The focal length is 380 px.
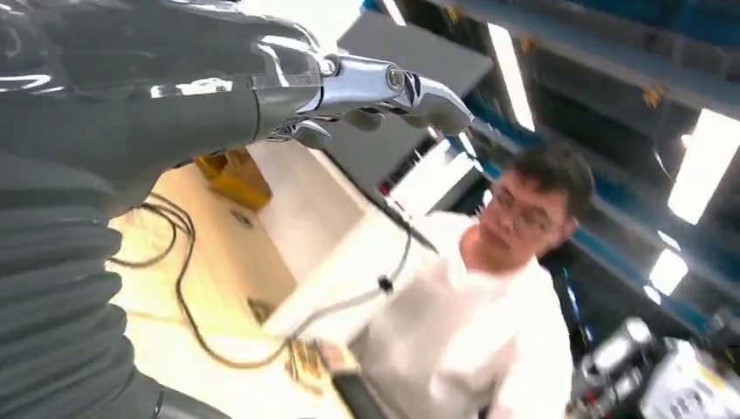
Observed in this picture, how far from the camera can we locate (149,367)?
1.182 feet
